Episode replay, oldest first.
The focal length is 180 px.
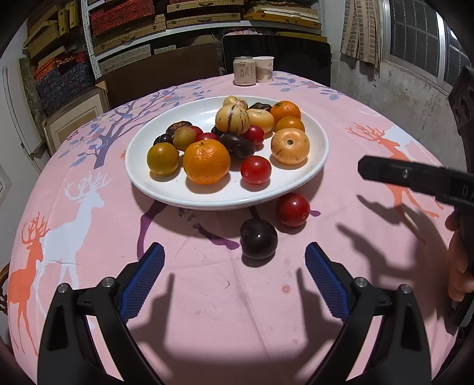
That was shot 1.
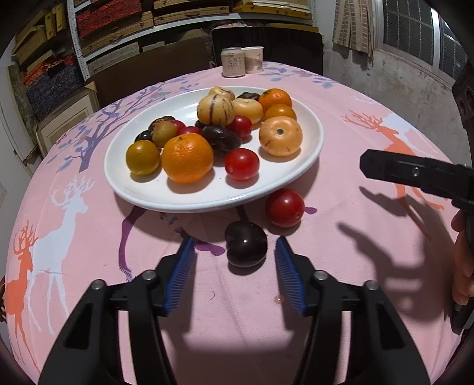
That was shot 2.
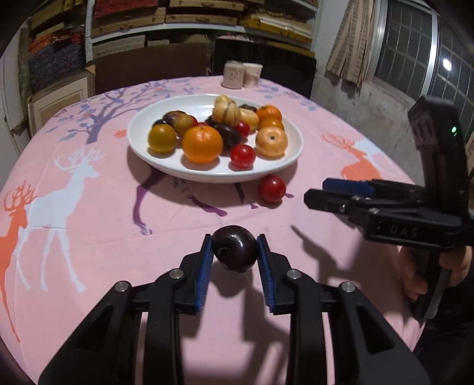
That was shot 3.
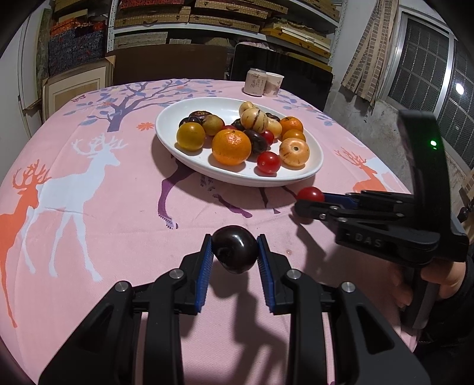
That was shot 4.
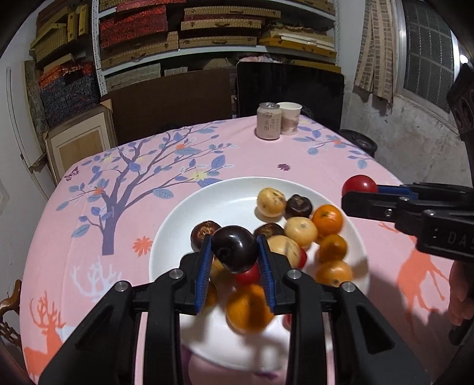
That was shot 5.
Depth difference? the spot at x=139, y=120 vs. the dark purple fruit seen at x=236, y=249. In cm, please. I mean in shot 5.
92.9
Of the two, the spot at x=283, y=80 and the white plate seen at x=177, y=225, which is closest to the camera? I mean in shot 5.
white plate seen at x=177, y=225
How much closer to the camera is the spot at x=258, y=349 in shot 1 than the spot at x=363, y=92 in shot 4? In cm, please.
92.7
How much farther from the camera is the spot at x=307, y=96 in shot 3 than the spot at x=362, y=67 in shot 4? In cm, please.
56.9
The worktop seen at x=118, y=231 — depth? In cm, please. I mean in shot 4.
14.1
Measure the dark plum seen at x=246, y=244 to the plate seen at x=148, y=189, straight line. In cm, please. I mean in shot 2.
11.0
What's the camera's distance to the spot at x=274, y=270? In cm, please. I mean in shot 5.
8.3
